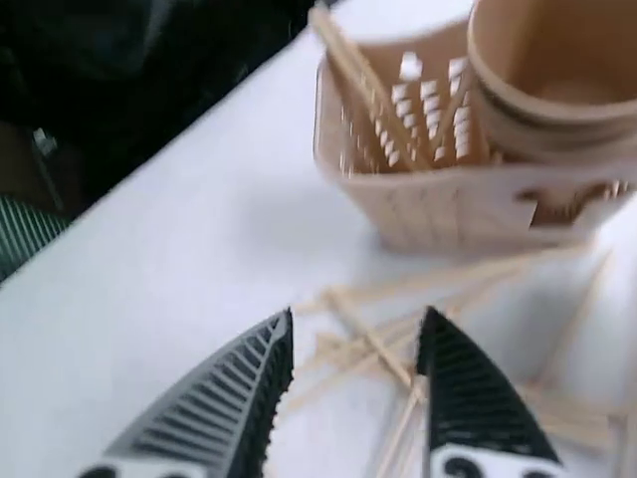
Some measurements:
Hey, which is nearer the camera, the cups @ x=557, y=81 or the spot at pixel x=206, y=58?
The cups @ x=557, y=81
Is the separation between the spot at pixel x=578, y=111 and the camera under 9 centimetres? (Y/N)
N
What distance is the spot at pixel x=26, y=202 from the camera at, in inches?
40.7 inches
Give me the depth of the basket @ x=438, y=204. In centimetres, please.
22.0 centimetres
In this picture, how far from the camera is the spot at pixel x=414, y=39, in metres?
0.211 metres
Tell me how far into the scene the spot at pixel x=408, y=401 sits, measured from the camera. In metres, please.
0.309 metres
